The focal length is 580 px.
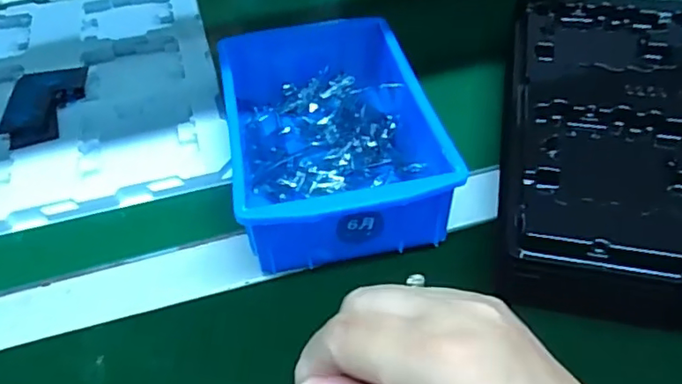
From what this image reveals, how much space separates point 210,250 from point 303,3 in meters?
0.677

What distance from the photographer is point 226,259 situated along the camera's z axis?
382 mm

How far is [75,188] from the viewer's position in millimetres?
418

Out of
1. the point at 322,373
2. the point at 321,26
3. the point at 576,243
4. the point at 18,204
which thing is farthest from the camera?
the point at 321,26

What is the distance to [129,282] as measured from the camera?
14.35 inches

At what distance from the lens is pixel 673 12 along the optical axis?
1.540 feet

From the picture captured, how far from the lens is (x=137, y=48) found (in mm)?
555

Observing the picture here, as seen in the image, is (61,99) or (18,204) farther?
(61,99)

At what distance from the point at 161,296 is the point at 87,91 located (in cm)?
23.5

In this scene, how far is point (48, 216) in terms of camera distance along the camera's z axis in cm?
40.8

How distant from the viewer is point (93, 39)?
0.568 meters

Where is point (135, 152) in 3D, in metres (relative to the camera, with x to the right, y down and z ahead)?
(-0.162, -0.031, 0.453)

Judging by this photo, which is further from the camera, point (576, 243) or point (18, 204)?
point (18, 204)

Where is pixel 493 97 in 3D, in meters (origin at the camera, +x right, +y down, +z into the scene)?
(0.128, -0.079, 0.495)

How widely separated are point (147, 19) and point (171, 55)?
3.97 inches

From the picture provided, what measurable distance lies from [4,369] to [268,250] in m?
0.160

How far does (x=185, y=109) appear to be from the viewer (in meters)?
0.478

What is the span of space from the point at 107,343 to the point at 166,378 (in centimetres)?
4.0

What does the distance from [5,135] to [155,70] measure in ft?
0.442

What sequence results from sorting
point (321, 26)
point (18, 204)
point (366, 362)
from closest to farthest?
point (366, 362)
point (18, 204)
point (321, 26)

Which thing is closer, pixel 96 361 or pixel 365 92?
pixel 96 361

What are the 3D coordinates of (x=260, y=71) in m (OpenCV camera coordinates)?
(-0.066, -0.098, 0.473)

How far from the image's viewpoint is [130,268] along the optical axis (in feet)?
1.235
